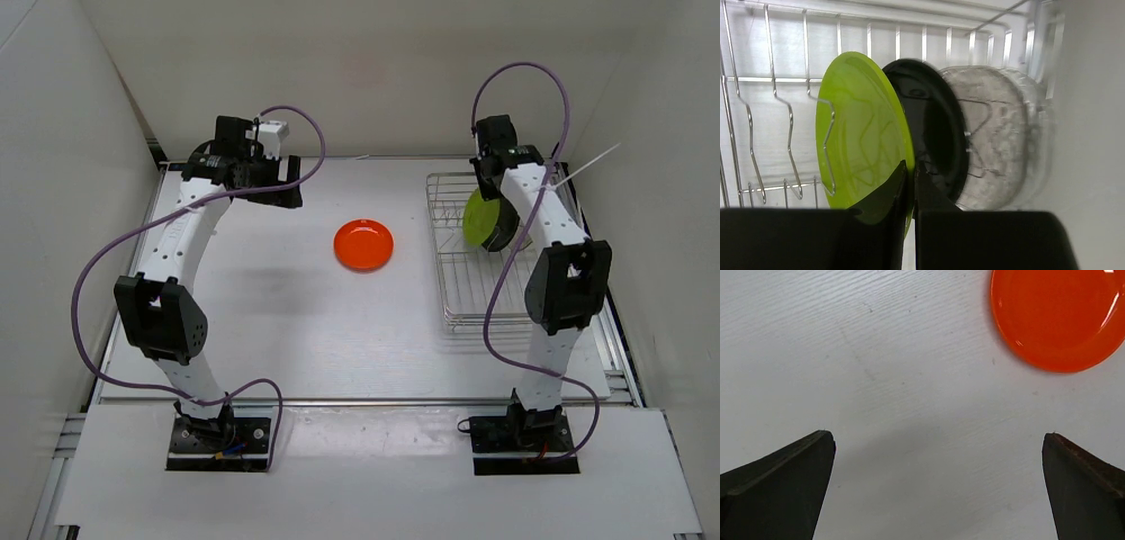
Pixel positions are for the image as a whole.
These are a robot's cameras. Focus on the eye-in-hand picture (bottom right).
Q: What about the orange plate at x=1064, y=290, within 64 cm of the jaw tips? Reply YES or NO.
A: YES
